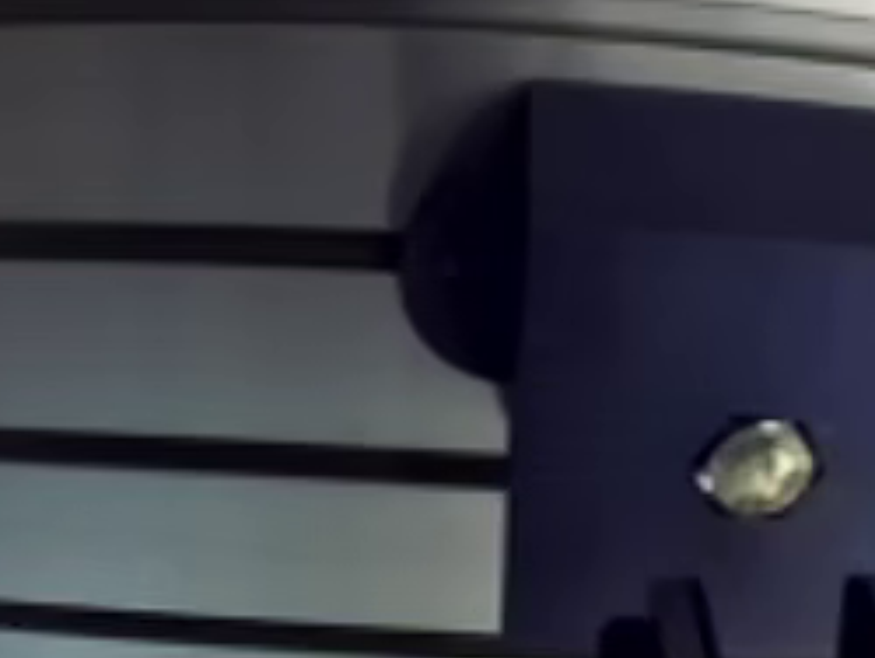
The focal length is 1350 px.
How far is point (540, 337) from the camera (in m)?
0.188
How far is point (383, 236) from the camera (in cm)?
26.2
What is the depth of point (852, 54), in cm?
23.8
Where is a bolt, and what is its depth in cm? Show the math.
Location: (754, 474)
Endpoints: (698, 469), (817, 469)
Apparent span = 817 - 698 = 119 px
Real span ~ 1.8 cm
Distance = focal length * real span / apparent span = 1350 * 1.8 / 119 = 20.4 cm
